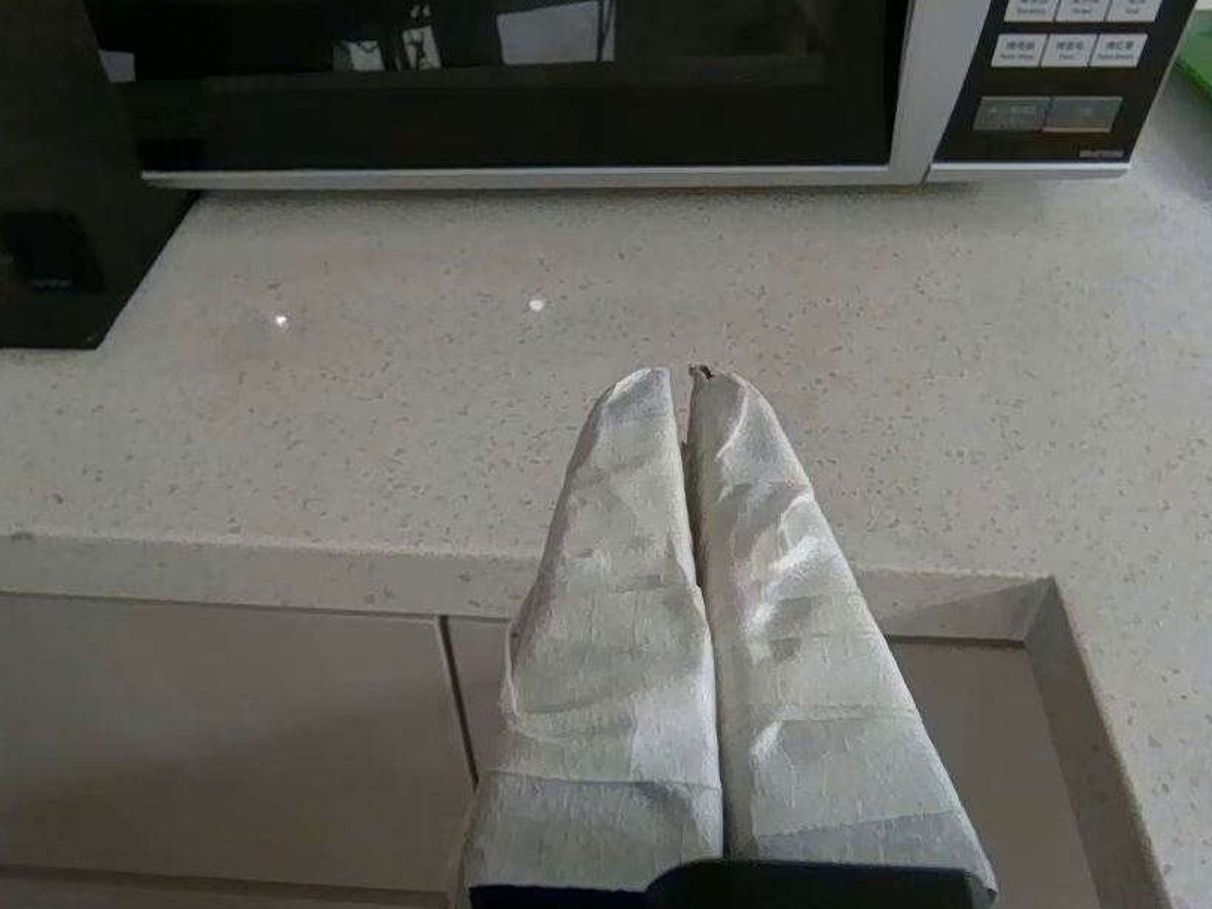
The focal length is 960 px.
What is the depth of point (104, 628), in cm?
38.2
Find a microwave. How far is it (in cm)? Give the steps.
Pixel: (347, 52)
Edge pixels: (100, 52), (1174, 52)
Apparent size = 1174 - 100 = 1074 px
Physical size ≈ 48.5 cm
Distance = focal length × physical size / apparent size = 960 × 48.5 / 1074 = 43.4 cm
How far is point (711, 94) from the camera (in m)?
0.45
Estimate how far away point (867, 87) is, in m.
0.44
